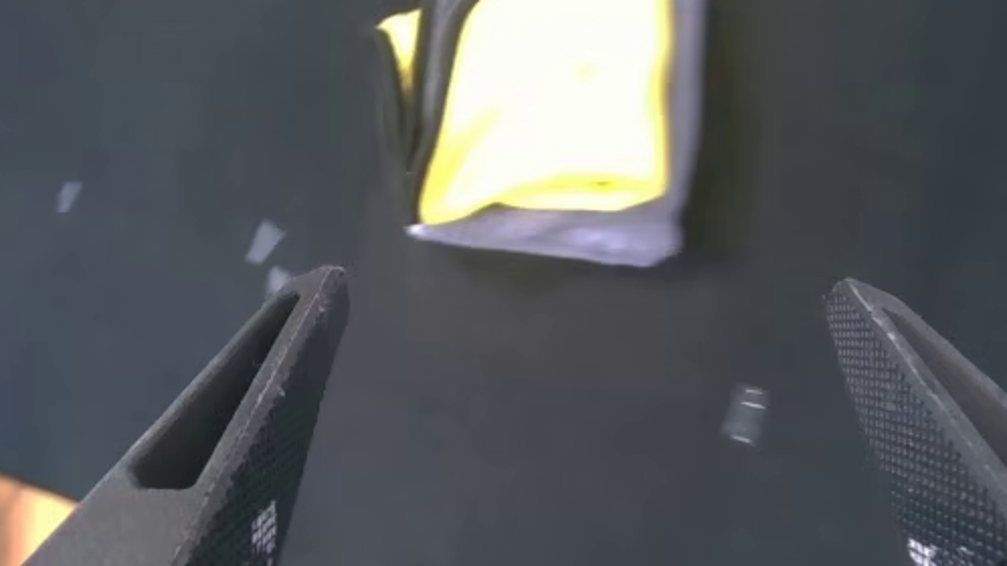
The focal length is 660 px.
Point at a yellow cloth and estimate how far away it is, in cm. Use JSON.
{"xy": [551, 136], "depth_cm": 32.6}
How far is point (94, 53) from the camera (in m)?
0.547
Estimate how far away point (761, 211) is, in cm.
37.2
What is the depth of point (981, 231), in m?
0.338
